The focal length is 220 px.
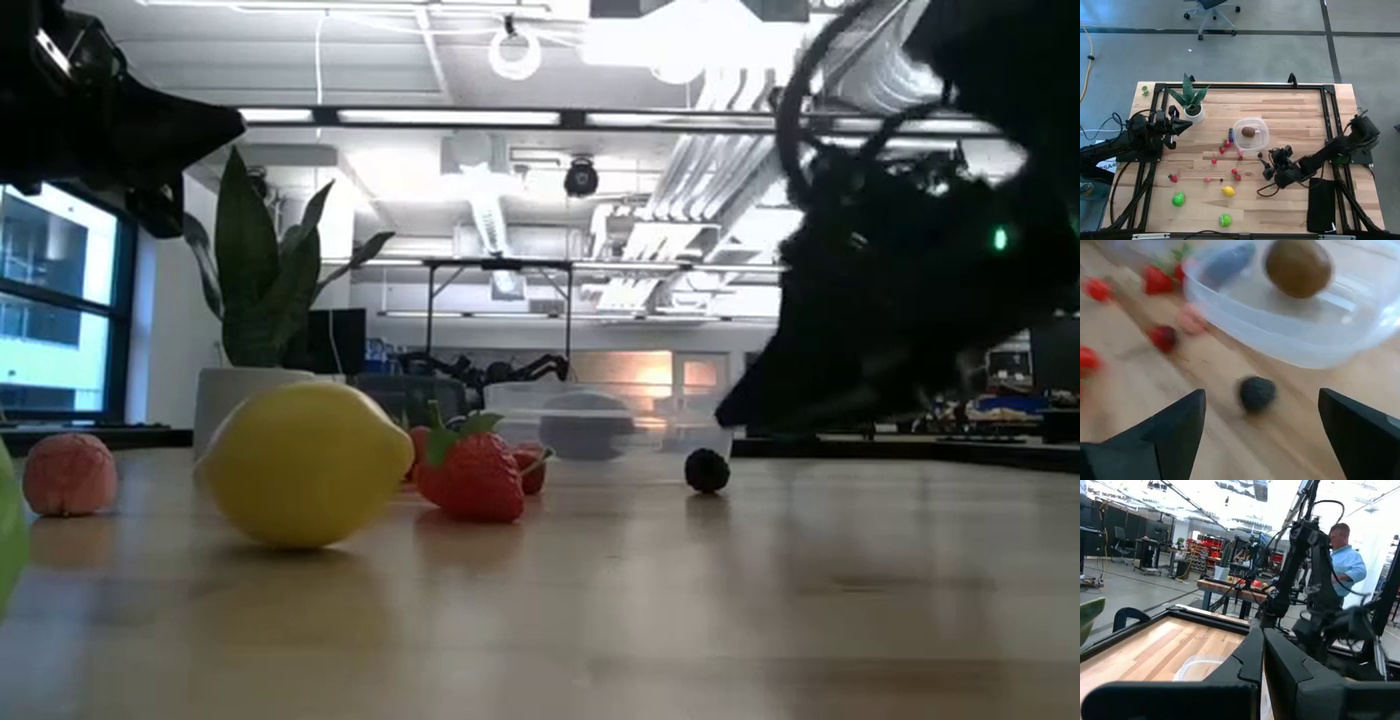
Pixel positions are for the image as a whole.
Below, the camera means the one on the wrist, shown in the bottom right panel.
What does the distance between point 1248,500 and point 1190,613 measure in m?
4.832

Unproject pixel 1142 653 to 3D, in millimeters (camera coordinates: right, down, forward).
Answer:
(-220, 121, 490)

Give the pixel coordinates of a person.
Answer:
(1345, 553)

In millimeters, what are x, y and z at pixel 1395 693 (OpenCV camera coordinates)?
(26, 16, 35)

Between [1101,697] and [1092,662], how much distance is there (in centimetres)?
47.5

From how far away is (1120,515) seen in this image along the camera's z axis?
474.4 centimetres

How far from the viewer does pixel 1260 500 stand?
496.9 centimetres

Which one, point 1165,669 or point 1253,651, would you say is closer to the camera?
point 1253,651

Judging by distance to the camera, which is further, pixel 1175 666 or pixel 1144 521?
pixel 1144 521

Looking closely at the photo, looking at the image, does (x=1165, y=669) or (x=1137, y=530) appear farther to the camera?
(x=1137, y=530)

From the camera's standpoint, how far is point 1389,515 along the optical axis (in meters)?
3.879

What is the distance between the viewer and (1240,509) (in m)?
5.089

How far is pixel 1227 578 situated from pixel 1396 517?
363.2cm

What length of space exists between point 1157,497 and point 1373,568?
4.915 meters

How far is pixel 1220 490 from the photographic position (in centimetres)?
502.4

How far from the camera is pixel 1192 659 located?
512 mm

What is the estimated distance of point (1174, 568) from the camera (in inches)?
210.03

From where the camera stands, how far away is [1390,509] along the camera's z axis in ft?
12.722
